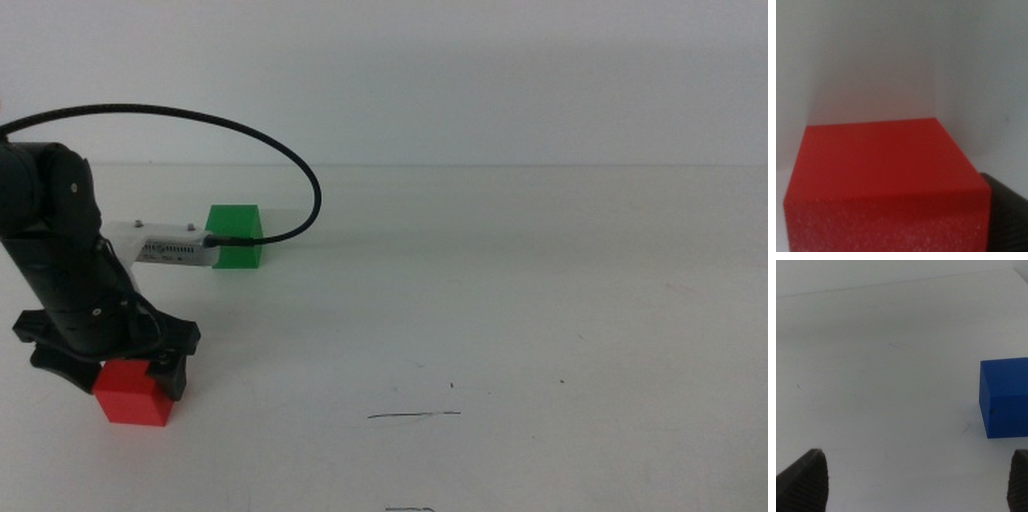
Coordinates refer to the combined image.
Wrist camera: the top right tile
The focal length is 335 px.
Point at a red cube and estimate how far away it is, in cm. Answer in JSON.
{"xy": [886, 181], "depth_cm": 9.6}
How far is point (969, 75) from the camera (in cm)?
13.0
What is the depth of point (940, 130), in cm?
12.6
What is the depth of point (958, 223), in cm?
9.4
